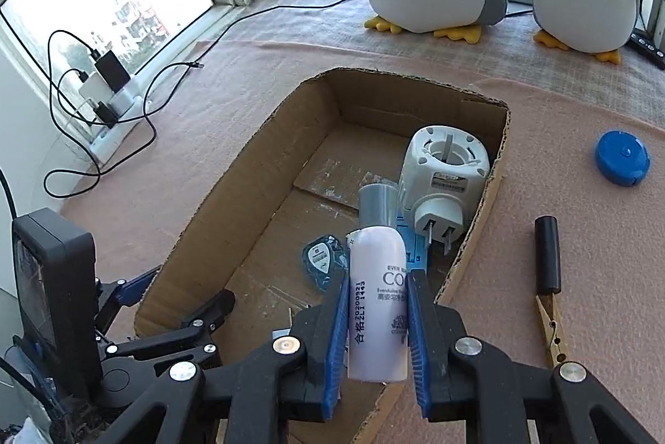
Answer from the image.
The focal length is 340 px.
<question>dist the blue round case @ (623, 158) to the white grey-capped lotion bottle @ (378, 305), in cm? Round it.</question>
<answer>23 cm</answer>
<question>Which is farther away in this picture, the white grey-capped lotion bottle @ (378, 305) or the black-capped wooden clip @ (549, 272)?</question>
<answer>The black-capped wooden clip</answer>
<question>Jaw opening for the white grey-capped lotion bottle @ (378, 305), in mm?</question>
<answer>18 mm</answer>
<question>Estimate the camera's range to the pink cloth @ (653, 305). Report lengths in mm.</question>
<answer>168 mm</answer>
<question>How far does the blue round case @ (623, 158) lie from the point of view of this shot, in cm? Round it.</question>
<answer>22 cm</answer>
